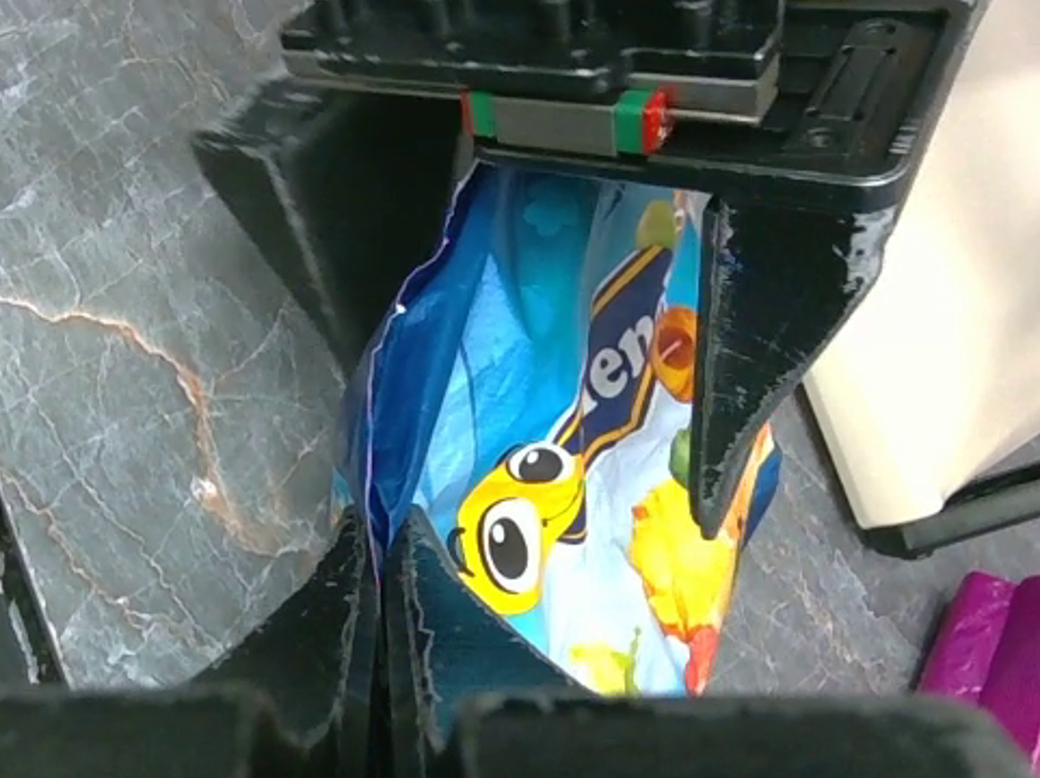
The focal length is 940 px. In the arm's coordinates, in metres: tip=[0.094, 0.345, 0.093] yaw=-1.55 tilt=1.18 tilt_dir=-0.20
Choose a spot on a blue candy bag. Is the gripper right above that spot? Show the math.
Blue candy bag: at (517, 416)
Spot straight below the gripper: (224, 561)
Error right in the image ≈ 0.018 m
Error up in the image ≈ 0.018 m
Image right, in the arm's axes = (cos(yaw), sin(yaw)) = (cos(-1.55), sin(-1.55)) = (0.021, -1.000)
Image up, in the arm's axes = (-sin(yaw), cos(yaw)) = (1.000, 0.021)
Move = error right * image right + error up * image up = 0.018 * (0.021, -1.000) + 0.018 * (1.000, 0.021) = (0.018, -0.018) m
Goal = tip + move = (0.094, 0.345) + (0.018, -0.018) = (0.112, 0.327) m
Length of the move = sqrt(0.018^2 + (-0.018)^2) = 0.025 m
Lined up (within 0.02 m)? 0.025 >= 0.02, so no
